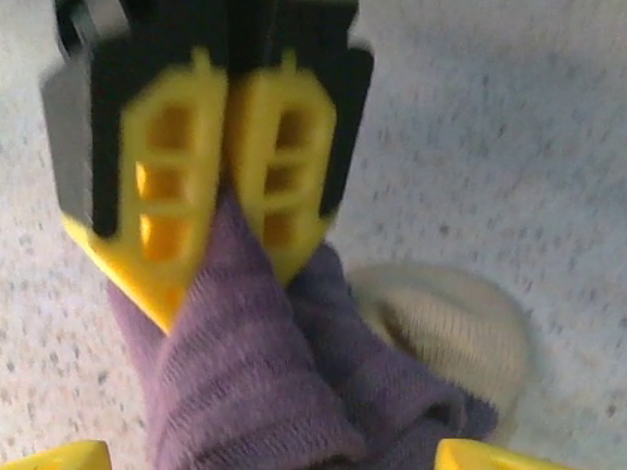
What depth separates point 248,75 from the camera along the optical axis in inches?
4.45

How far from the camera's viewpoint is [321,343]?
0.399 feet

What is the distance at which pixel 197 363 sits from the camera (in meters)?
0.105

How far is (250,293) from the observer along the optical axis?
4.48 inches

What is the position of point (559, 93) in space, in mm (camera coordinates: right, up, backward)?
(93, 54, -231)

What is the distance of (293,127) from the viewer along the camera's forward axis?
12.4cm

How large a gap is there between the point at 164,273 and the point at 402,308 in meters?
0.082

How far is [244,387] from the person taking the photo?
99 millimetres

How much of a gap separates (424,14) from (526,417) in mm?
193

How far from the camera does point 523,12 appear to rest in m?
0.263

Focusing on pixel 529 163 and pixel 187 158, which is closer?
pixel 187 158

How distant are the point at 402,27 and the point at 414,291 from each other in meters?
0.151

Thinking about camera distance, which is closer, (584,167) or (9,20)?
(584,167)

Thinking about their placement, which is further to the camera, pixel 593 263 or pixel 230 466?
pixel 593 263

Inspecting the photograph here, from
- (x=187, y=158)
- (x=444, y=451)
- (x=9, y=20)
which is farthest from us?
(x=9, y=20)

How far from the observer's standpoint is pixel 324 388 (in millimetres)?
103

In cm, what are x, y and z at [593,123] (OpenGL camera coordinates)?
(10.0, 4.0, -21.9)

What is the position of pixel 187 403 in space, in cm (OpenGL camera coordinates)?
(-2.2, -3.0, -10.1)

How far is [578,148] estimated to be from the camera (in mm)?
214

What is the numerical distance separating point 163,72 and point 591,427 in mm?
142

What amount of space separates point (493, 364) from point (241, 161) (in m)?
0.096

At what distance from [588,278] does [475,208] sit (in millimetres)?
44

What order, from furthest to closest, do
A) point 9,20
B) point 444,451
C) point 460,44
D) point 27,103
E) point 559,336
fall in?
point 9,20 → point 27,103 → point 460,44 → point 559,336 → point 444,451
